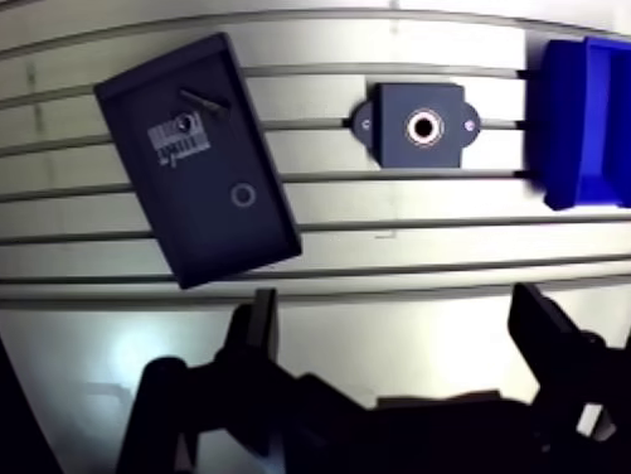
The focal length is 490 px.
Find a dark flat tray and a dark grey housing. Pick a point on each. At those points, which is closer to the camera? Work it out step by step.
Dark flat tray: pixel (216, 246), depth ~ 46.6 cm
Dark grey housing: pixel (394, 144), depth ~ 40.9 cm
Depths: 40.9 < 46.6
Closer to the camera: dark grey housing
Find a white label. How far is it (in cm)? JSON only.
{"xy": [176, 136], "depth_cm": 41.9}
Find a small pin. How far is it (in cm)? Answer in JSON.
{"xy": [204, 102], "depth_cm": 39.7}
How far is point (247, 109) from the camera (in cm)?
39.8
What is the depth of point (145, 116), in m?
0.411
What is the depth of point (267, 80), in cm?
40.9
